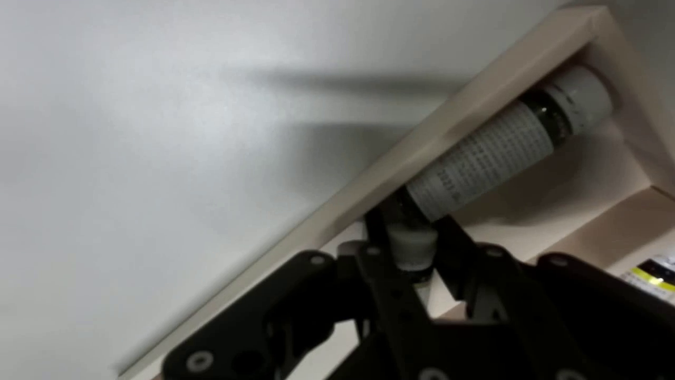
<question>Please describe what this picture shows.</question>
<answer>A black gripper reaches into a pale, divided container holding small dark bottles with white caps and printed labels, beside a plain light grey surface.</answer>
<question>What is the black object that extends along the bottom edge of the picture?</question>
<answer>A robotic gripper</answer>
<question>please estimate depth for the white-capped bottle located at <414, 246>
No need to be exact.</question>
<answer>144mm</answer>
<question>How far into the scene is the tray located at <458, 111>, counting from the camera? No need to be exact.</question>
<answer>137mm</answer>
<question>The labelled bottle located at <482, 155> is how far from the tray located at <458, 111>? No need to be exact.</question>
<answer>19mm</answer>
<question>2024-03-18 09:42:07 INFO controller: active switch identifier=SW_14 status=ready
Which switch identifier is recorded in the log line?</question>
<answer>SW_14</answer>
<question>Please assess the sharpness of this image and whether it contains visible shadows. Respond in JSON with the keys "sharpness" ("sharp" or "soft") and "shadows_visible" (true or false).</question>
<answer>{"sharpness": "soft", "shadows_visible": true}</answer>
